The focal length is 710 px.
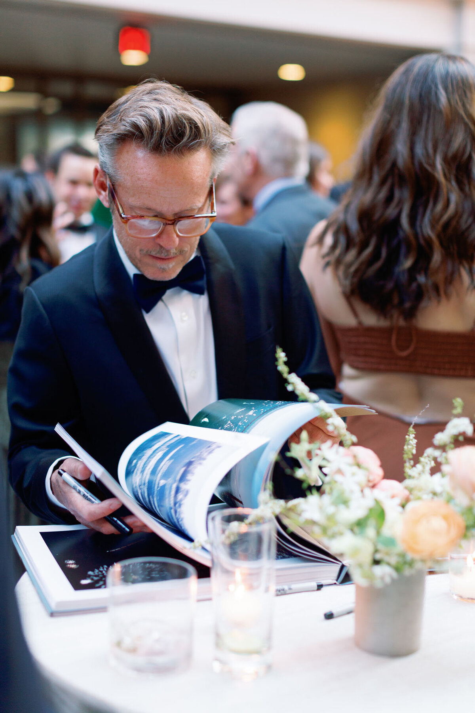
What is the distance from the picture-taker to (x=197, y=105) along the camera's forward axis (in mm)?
1543

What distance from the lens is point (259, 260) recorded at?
5.83ft

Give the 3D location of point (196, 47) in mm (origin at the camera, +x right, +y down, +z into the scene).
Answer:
(-409, -3109, 7125)

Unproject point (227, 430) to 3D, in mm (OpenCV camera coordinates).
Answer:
(-17, 124, 1188)

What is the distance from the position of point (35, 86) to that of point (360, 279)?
7593 millimetres

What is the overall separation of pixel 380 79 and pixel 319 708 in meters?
8.42

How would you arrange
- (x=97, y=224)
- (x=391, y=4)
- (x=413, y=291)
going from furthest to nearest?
(x=391, y=4) → (x=97, y=224) → (x=413, y=291)

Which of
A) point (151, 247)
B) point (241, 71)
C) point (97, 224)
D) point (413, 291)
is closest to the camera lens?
point (151, 247)

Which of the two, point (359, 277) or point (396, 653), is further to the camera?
point (359, 277)

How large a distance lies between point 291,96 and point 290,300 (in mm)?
8072

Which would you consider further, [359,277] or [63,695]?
[359,277]

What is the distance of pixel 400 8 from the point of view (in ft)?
18.2

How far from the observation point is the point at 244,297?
1.73 m

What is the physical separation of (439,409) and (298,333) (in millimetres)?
449

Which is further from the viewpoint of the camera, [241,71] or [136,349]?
[241,71]

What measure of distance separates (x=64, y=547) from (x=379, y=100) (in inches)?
56.9

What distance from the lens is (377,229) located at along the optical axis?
188 cm

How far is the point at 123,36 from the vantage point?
16.5ft

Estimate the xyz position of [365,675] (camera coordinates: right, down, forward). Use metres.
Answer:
(0.16, 0.40, 0.88)

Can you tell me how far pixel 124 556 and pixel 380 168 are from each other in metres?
1.24

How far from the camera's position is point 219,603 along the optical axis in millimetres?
889

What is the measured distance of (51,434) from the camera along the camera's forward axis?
5.19 feet

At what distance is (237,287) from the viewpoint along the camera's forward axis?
1.71 metres
